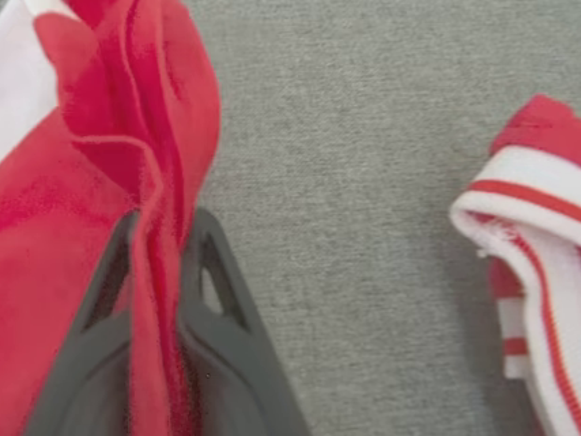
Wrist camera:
- the spot at pixel column 466, row 126 depth from viewpoint (inches): 8.4
- depth order the spot at pixel column 441, row 124 vs the spot at pixel column 563, row 420 - farther: spot at pixel column 441, row 124
- range to the spot at pixel column 387, row 391 (inches): 6.5
- depth to the spot at pixel column 525, row 318 (inches): 5.7
- the spot at pixel column 408, row 387 z-depth (inches): 6.5
